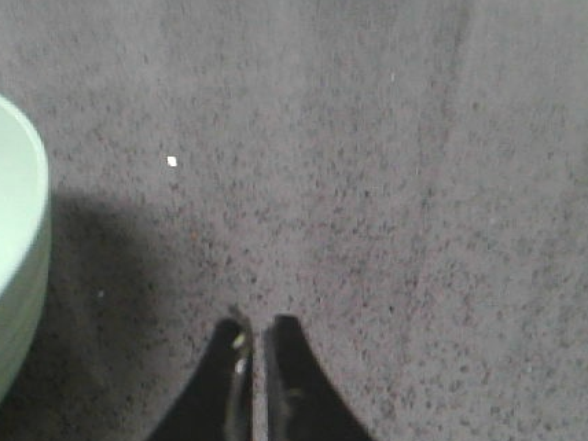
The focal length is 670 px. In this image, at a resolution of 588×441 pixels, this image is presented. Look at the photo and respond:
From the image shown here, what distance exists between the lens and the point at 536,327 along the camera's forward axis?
0.299 m

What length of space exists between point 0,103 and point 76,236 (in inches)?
3.87

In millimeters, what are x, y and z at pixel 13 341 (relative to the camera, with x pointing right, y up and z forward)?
(-86, -37, 204)

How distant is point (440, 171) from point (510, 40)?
0.164m

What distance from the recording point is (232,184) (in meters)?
0.365

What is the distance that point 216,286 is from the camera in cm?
31.2

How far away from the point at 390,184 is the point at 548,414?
141mm

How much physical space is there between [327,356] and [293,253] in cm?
6.0

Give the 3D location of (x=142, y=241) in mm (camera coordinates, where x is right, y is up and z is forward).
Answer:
(-76, -10, 332)

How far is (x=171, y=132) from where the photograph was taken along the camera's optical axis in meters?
0.399

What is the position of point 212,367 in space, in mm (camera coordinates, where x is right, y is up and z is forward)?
(-11, -20, 95)

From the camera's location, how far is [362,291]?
0.311 meters

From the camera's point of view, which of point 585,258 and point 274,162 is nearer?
point 585,258

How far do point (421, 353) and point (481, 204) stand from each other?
103 mm

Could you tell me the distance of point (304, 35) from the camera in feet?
1.609

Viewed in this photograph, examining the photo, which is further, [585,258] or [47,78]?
[47,78]

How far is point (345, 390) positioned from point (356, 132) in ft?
0.574

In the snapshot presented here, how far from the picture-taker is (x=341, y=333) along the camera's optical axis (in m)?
0.294

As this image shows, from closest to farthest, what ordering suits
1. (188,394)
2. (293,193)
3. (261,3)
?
(188,394) < (293,193) < (261,3)

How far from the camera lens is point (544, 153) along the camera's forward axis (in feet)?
1.270

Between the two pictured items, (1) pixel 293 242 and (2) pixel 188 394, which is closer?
(2) pixel 188 394

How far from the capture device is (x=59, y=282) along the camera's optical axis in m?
0.311

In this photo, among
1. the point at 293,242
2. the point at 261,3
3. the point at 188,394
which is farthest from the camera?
the point at 261,3
